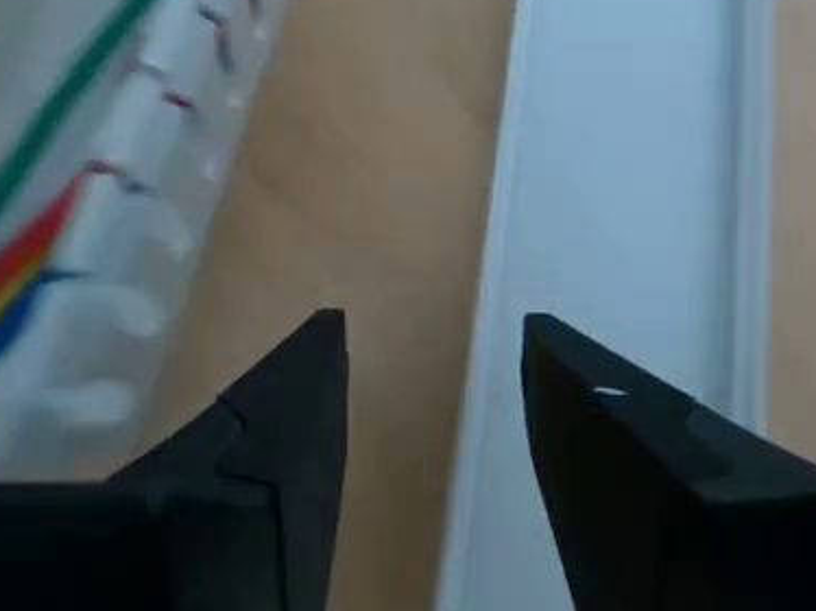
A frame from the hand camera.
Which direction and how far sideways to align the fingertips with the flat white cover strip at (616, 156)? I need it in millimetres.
Roughly 43 millimetres right for the flat white cover strip at (616, 156).

